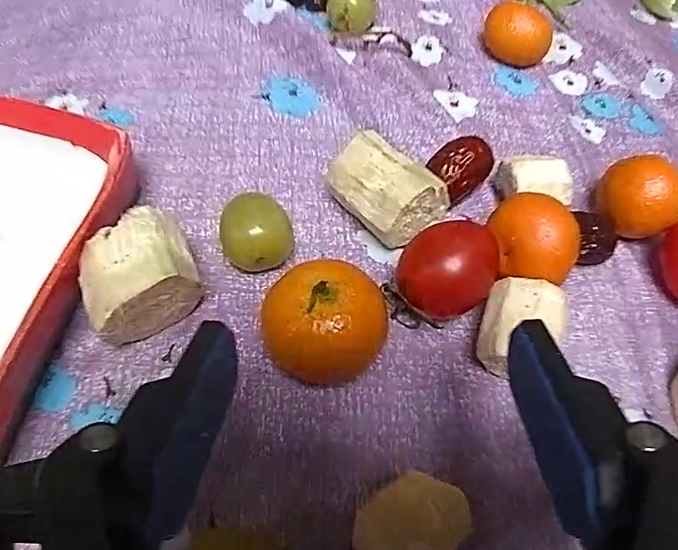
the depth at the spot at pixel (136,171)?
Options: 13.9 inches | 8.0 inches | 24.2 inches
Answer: 8.0 inches
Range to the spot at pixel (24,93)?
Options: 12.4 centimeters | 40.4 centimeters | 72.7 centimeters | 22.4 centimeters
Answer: 22.4 centimeters
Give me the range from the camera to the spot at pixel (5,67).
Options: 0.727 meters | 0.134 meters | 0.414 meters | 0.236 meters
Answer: 0.236 meters
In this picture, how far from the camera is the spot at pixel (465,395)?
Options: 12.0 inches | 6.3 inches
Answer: 6.3 inches
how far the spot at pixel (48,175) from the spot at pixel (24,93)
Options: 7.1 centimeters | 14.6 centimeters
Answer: 7.1 centimeters
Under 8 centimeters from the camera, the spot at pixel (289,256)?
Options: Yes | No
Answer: No
